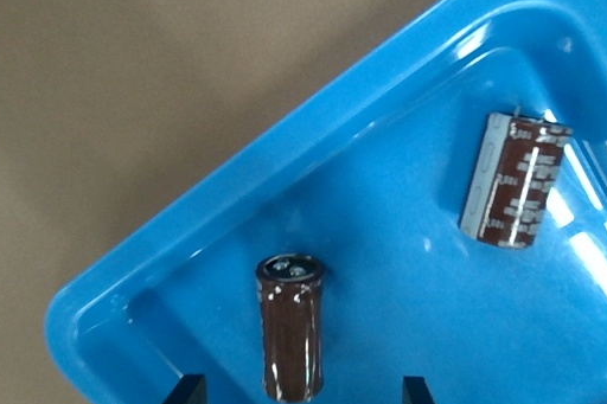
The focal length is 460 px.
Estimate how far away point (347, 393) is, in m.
0.234
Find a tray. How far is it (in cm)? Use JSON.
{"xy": [306, 124], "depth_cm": 15.9}
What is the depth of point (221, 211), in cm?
17.4
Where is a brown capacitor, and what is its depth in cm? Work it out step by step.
Location: (293, 326)
Edge pixels: (289, 255), (289, 403)
Span in pixels = 403 - 255 = 148 px
True span ≈ 6.6 cm
Distance from the camera = focal length · true span / span in pixels = 460 · 6.6 / 148 = 20.5 cm
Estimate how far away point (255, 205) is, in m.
0.190
